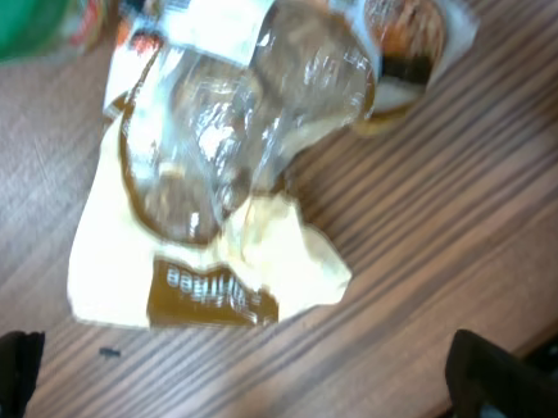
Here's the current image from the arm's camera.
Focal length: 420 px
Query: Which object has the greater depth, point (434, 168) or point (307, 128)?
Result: Point (434, 168).
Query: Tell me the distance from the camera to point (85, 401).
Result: 25.5 centimetres.
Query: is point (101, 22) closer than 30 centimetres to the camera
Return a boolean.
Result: True
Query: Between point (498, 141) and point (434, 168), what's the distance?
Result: 3.7 centimetres.
